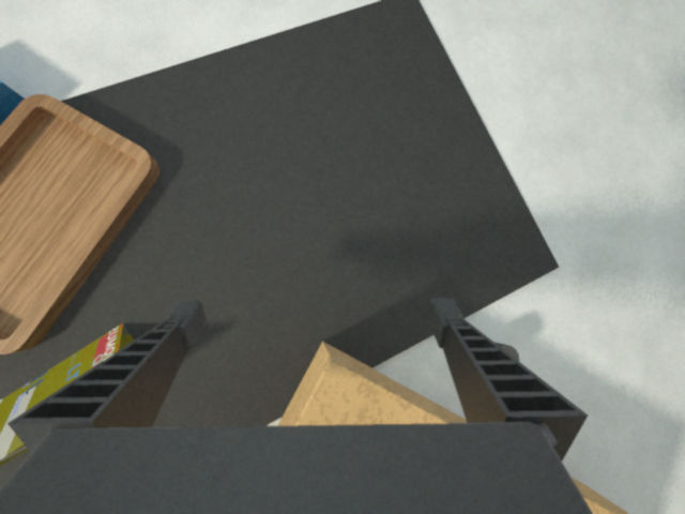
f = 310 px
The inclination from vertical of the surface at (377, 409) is 90 deg.
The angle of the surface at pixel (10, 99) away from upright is 0 deg.
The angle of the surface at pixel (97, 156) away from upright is 90 deg.
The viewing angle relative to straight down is 11 deg.
